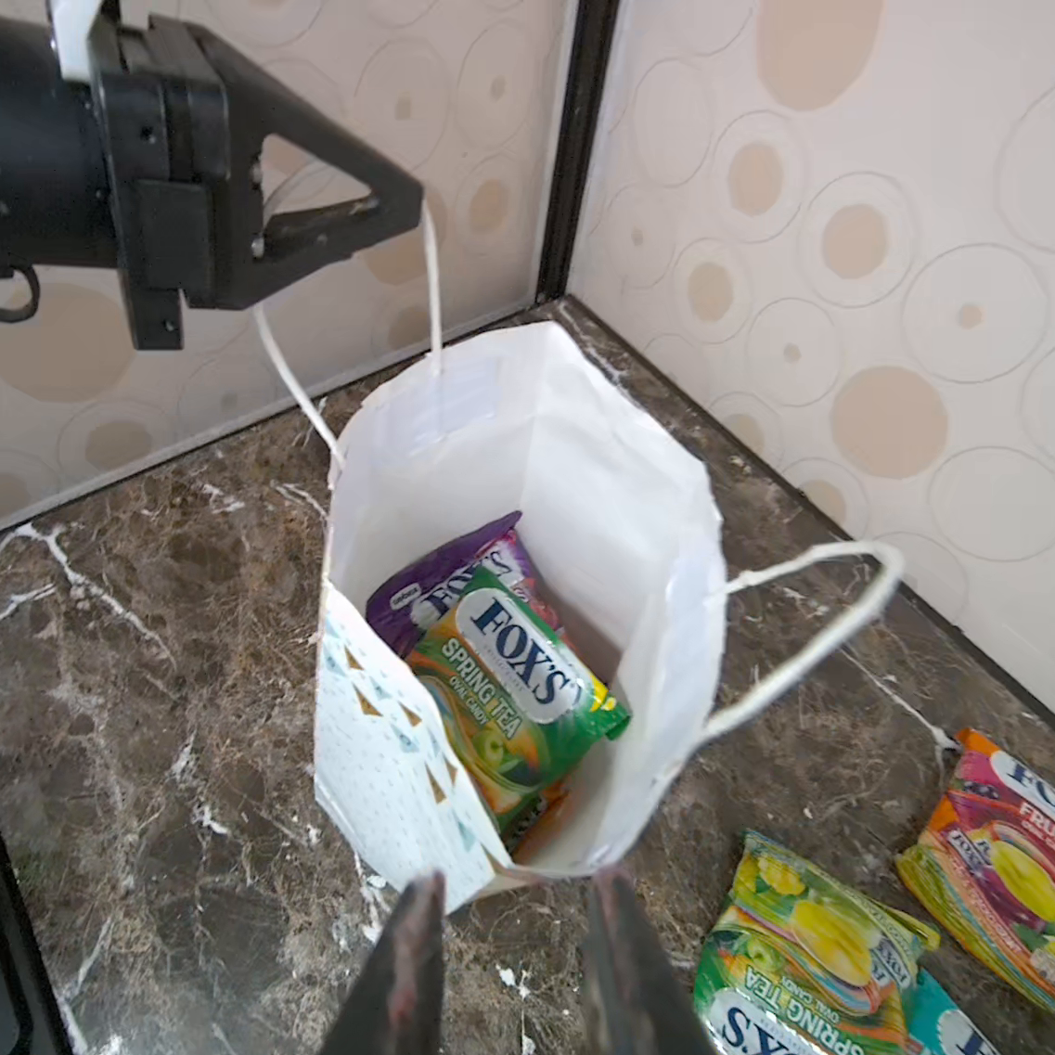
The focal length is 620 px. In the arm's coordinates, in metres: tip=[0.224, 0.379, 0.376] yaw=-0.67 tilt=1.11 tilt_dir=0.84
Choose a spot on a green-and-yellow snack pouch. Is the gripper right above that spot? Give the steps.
Green-and-yellow snack pouch: at (809, 957)
Going straight down, the gripper lands at: (446, 1014)
Error right in the picture: about 0.223 m
Error up in the picture: about 0.024 m
Picture right, in the arm's axes = (cos(yaw), sin(yaw)) = (cos(-0.67), sin(-0.67)) = (0.784, -0.621)
Picture up, in the arm's axes = (-sin(yaw), cos(yaw)) = (0.621, 0.784)
Move = error right * picture right + error up * picture up = 0.223 * (0.784, -0.621) + 0.024 * (0.621, 0.784) = (0.190, -0.120) m
Target = tip + move = (0.224, 0.379) + (0.190, -0.120) = (0.414, 0.259) m
Length of the move = sqrt(0.190^2 + (-0.120)^2) = 0.225 m
Lined up (within 0.02 m)? 0.225 >= 0.02, so no
